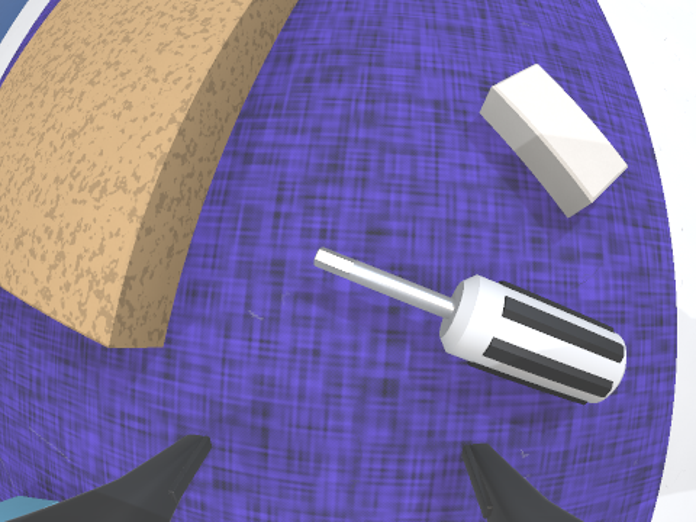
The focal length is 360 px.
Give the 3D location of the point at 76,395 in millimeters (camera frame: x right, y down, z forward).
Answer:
(-103, 50, 102)

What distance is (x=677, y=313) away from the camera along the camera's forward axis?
0.310ft

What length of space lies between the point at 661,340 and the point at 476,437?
0.080m

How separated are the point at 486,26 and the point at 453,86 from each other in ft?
0.141

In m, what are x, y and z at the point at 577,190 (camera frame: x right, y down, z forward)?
(0.069, -0.021, 0.092)

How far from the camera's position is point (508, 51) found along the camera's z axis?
0.120 m

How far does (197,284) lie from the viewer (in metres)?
0.107

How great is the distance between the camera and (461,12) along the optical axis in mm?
126

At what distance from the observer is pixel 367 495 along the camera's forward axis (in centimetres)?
9.1

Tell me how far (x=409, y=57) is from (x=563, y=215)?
0.082 metres

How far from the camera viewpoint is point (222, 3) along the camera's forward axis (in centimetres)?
9.7

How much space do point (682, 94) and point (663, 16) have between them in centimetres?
8.0

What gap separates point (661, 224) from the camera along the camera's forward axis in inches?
4.01

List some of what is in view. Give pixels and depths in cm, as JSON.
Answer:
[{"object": "box", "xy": [108, 157], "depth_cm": 8.6}, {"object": "block", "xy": [553, 138], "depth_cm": 9.2}, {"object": "screwdriver", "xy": [508, 331], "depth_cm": 7.7}]

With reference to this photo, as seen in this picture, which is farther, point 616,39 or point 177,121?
point 616,39

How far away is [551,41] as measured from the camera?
121 millimetres
